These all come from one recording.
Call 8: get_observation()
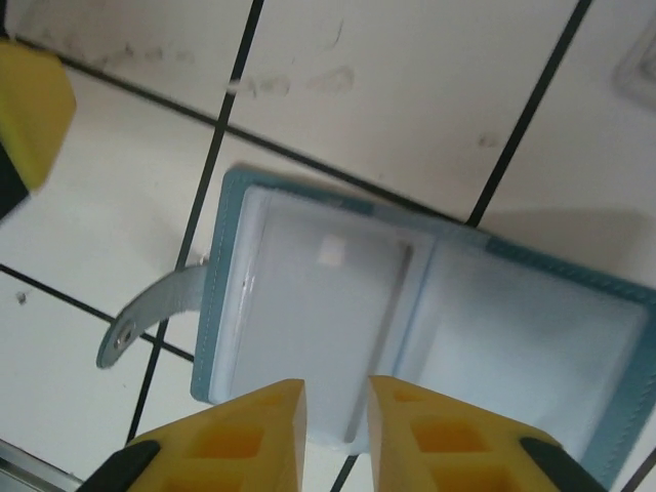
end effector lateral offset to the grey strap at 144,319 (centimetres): 6.8 to the left
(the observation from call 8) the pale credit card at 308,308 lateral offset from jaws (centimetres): 1.0 to the left
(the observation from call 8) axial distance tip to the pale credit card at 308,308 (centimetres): 6.2
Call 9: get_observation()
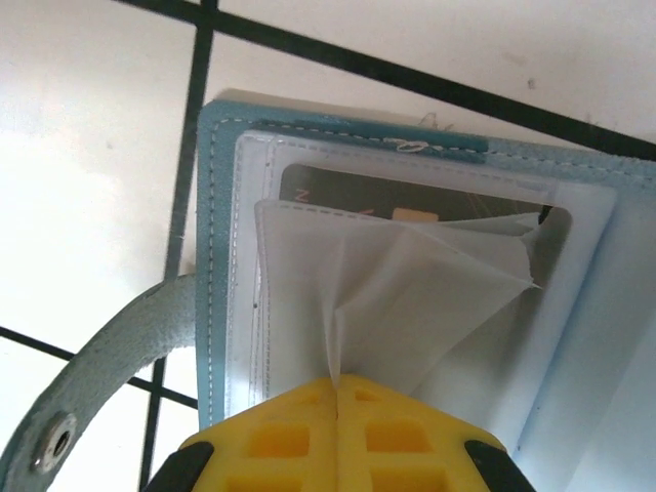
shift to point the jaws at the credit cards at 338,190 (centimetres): 0.0 to the right, 4.6 up
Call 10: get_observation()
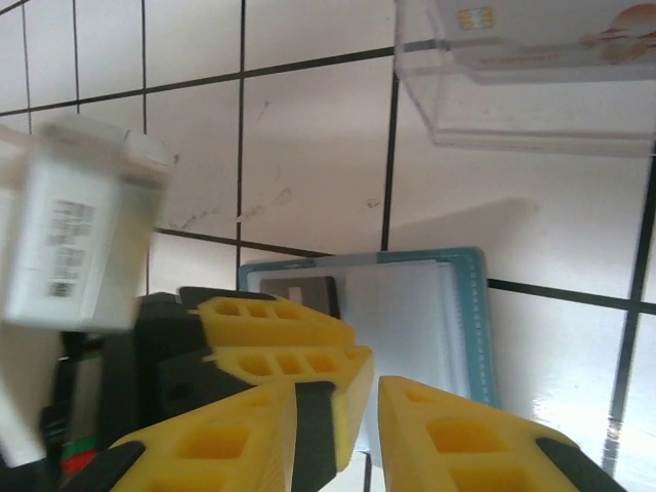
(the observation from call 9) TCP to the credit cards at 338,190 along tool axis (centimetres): 1.3
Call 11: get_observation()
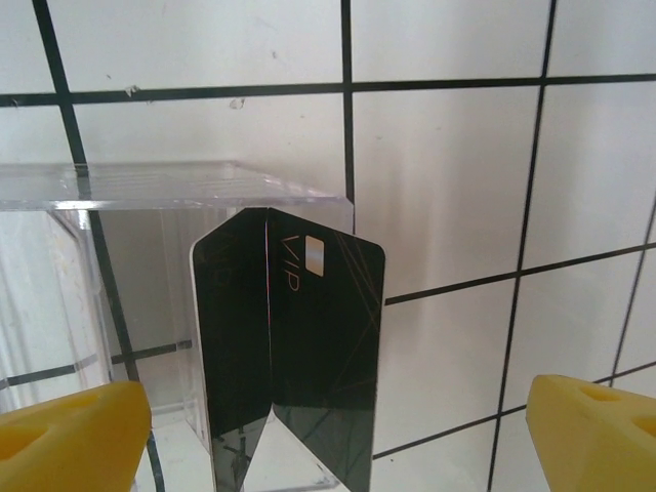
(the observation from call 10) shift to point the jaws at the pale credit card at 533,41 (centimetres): 7.5 to the right, 7.5 up
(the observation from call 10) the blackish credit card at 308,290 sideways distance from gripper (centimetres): 1.3 to the left
